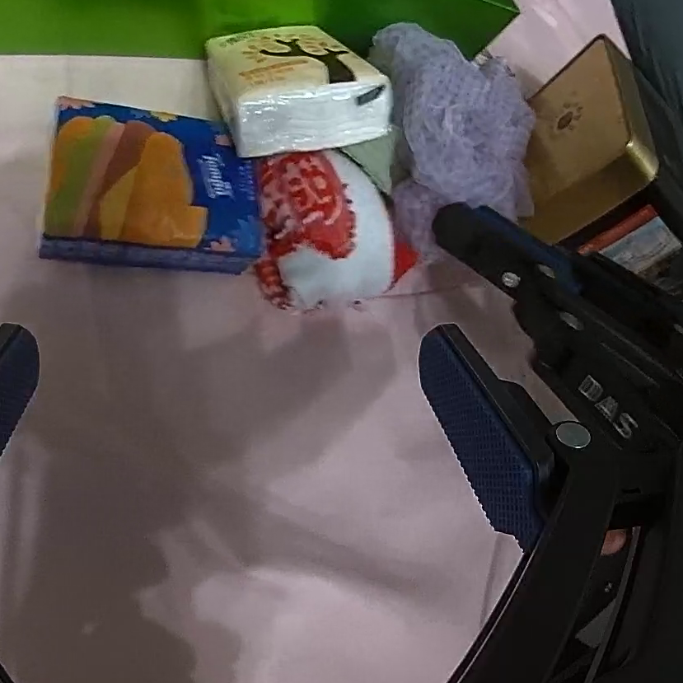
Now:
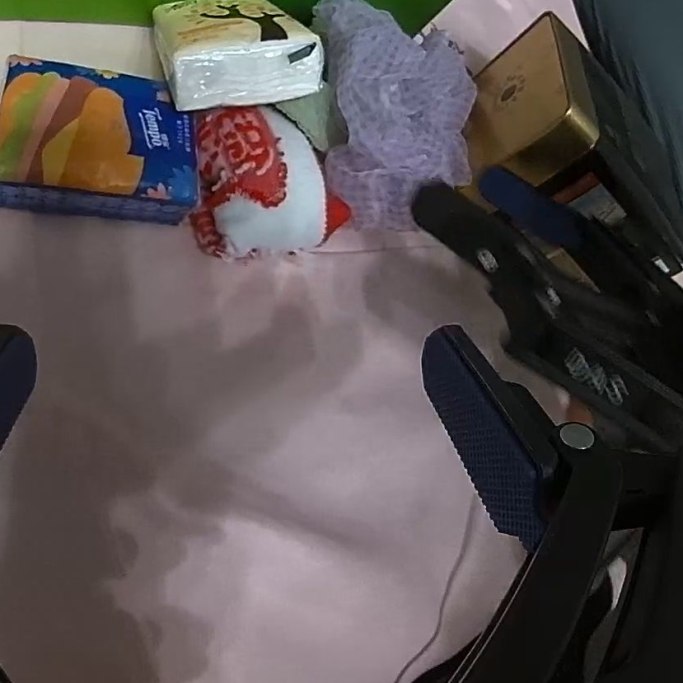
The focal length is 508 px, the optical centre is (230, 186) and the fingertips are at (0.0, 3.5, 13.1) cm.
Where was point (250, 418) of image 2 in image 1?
[297, 460]
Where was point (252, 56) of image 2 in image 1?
[319, 99]
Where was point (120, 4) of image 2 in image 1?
[171, 37]
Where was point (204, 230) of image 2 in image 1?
[269, 281]
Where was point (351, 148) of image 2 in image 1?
[416, 181]
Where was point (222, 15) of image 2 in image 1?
[282, 52]
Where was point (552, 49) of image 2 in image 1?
[608, 74]
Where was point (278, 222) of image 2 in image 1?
[345, 273]
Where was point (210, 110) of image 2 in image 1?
[274, 156]
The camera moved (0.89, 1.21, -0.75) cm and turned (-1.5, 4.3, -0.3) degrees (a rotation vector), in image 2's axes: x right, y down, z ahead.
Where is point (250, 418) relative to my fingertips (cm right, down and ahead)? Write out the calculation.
Same point in image 1: (297, 460)
Lens distortion: too large to triangulate
Depth ≈ 16.3 cm
Right of the camera ≈ 0.7 cm
Down from the camera ≈ 8.0 cm
From the fingertips = (right, down, depth) - fingertips = (0.7, 8.0, 16.3) - (0.0, 3.5, 13.1) = (0.7, 4.5, 3.2) cm
Between the fingers? no
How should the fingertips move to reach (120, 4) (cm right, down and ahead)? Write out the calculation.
Same point in image 1: (171, 37)
Lens distortion: too large to triangulate
Depth ≈ 21.0 cm
Right of the camera ≈ -4.9 cm
Down from the camera ≈ -8.0 cm
From the fingertips = (right, down, depth) - fingertips = (-4.9, -8.0, 21.0) - (0.0, 3.5, 13.1) = (-4.9, -11.5, 7.9) cm
Between the fingers? no
